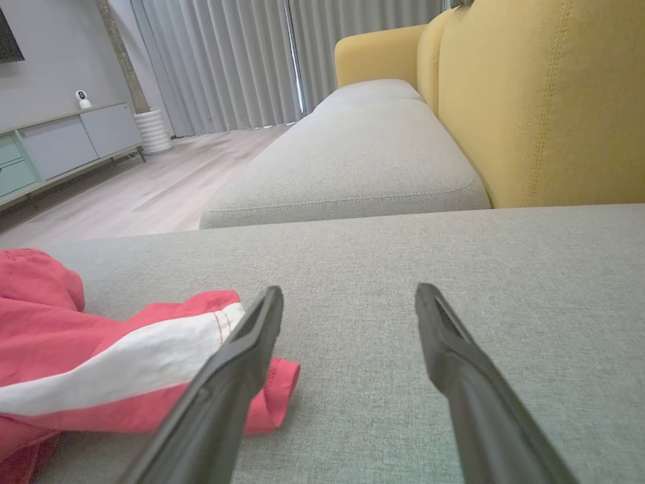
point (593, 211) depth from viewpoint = 13.3 in
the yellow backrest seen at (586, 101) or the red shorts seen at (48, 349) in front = The red shorts
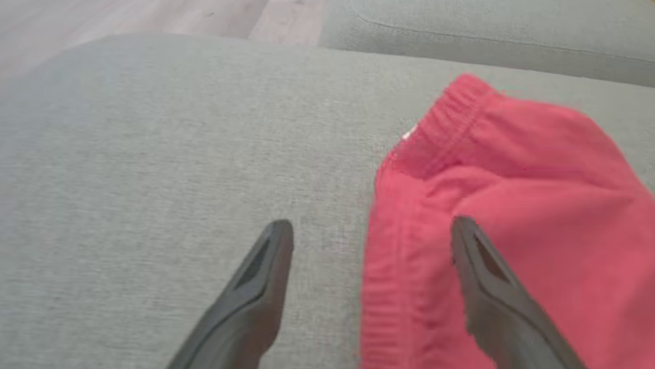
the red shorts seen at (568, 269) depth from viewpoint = 4.2 in
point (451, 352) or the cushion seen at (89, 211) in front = Point (451, 352)
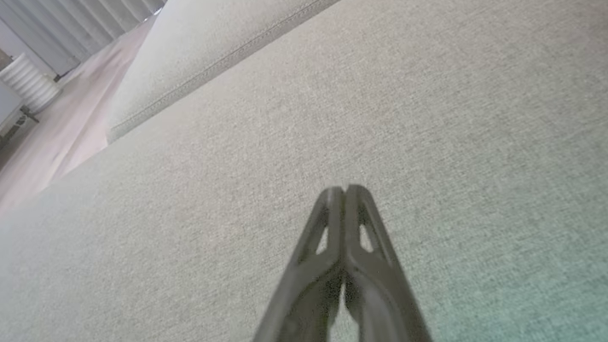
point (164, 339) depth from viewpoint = 7.9 in
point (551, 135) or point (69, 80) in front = Point (551, 135)
